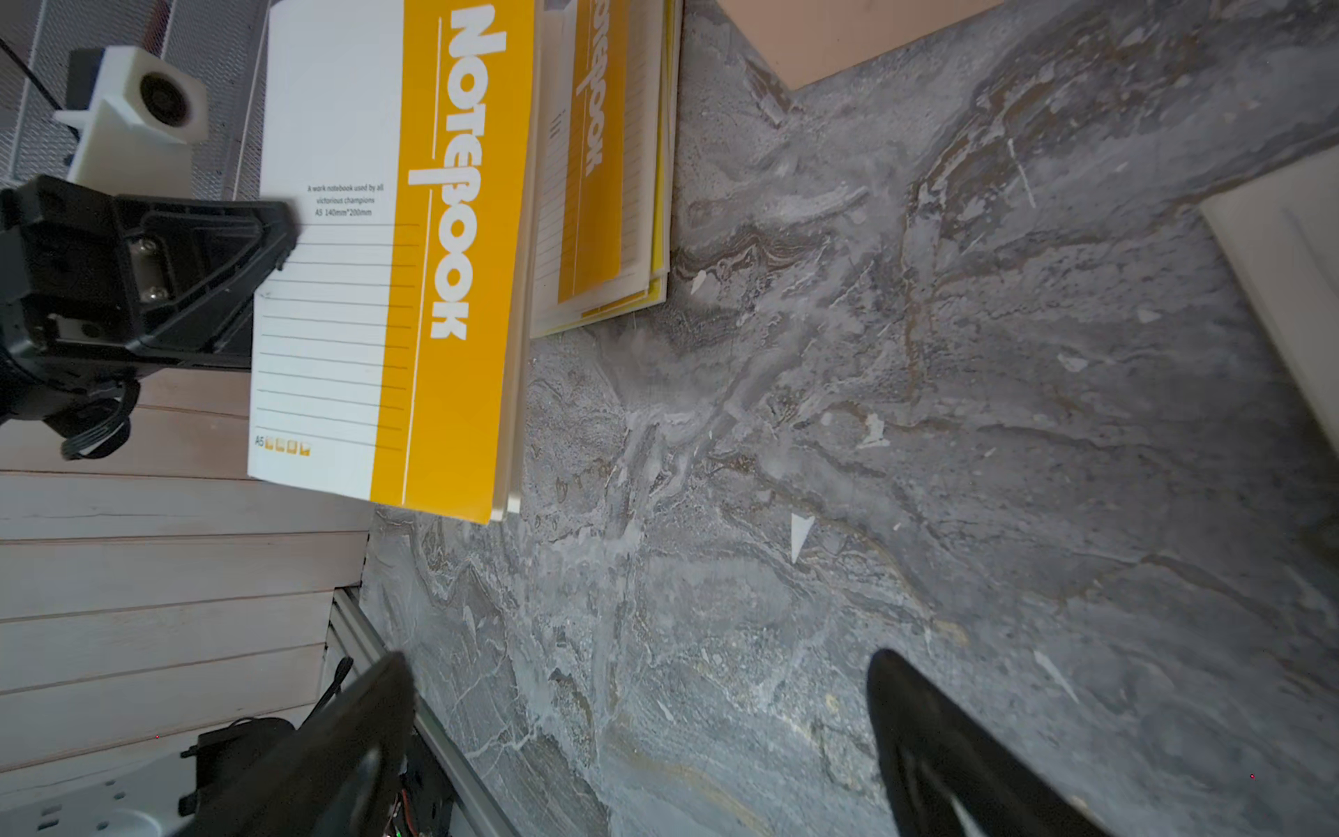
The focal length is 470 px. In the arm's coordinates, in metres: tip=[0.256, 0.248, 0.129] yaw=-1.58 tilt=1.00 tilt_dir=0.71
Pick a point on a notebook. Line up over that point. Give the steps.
Notebook: pixel (377, 289)
Spot straight below the gripper: (871, 612)
Error right in the image ≈ -0.133 m
Error up in the image ≈ 0.117 m
Image right, in the arm's axes = (cos(yaw), sin(yaw)) = (cos(-1.58), sin(-1.58)) = (-0.009, -1.000)
Image up, in the arm's axes = (-sin(yaw), cos(yaw)) = (1.000, -0.009)
Move = error right × image right + error up × image up = -0.133 × (-0.009, -1.000) + 0.117 × (1.000, -0.009) = (0.118, 0.132) m
Goal = tip + move = (0.256, 0.248) + (0.118, 0.132) = (0.374, 0.380) m
Distance to move = √(0.118² + 0.132²) = 0.177 m
Already lined up (within 0.02 m)? 0.177 ≥ 0.02, so no
